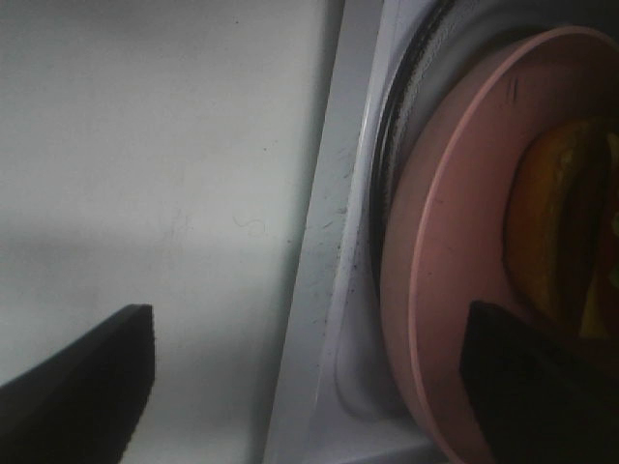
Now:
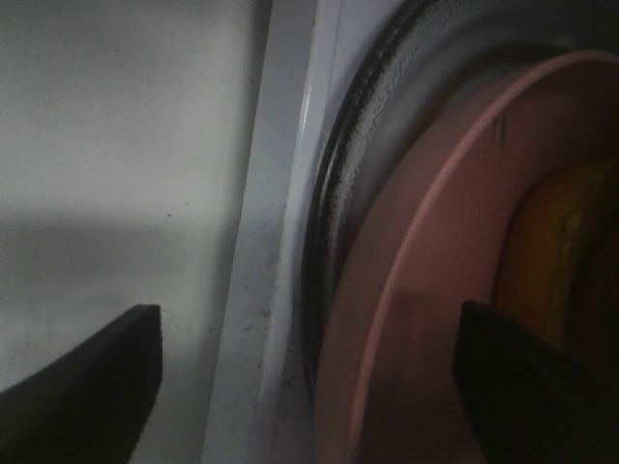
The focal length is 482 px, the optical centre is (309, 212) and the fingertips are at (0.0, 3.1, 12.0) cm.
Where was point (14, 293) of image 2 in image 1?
[166, 193]
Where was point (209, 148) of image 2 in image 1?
[293, 101]
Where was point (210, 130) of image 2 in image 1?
[294, 88]
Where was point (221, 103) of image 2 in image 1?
[303, 67]
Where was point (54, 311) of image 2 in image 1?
[190, 211]
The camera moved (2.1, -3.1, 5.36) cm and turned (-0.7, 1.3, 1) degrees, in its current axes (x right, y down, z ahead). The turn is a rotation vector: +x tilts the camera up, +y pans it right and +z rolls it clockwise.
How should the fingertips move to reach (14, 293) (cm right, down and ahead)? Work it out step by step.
In image 1: (166, 193)
Lens distortion: small
With the camera's turn undone = (166, 193) rotated by (0.7, -1.3, -1) degrees = (154, 190)
Shift in x = 154 - 14 = 140 px
Pixels from centre = 154 - 309 = -155 px
Depth = (focal length * move right - pixels from centre * move ahead) / shift = (482 * 2.1 - (-155) * 5.36) / 140 = (1012.2 - (-830.8)) / 140 = 1843 / 140 = 13.2 cm
Right of the camera = (x - centre x) * depth / focal length = (14 - 309) * 13.2 / 482 = -8.1 cm
Down from the camera = (y - centre y) * depth / focal length = (293 - 212) * 13.2 / 482 = 2.2 cm
From the fingertips = (right, down, depth) - fingertips = (-8.1, 2.2, 13.2) - (0.0, 3.1, 12.0) = (-8.1, -0.9, 1.2) cm
Between the fingers? no
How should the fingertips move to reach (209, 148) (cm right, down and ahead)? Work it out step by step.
In image 1: (293, 101)
Lens distortion: small
With the camera's turn undone = (293, 101) rotated by (0.7, -1.3, -1) degrees = (280, 95)
Shift in x = 280 - 209 = 71 px
Pixels from centre = 280 - 309 = -29 px
Depth = (focal length * move right - pixels from centre * move ahead) / shift = (482 * 2.1 - (-29) * 5.36) / 71 = (1012.2 - (-155.44)) / 71 = 1167.64 / 71 = 16.4 cm
Right of the camera = (x - centre x) * depth / focal length = (209 - 309) * 16.4 / 482 = -3.4 cm
Down from the camera = (y - centre y) * depth / focal length = (148 - 212) * 16.4 / 482 = -2.2 cm
From the fingertips = (right, down, depth) - fingertips = (-3.4, -2.2, 16.4) - (0.0, 3.1, 12.0) = (-3.4, -5.3, 4.4) cm
Between the fingers? no
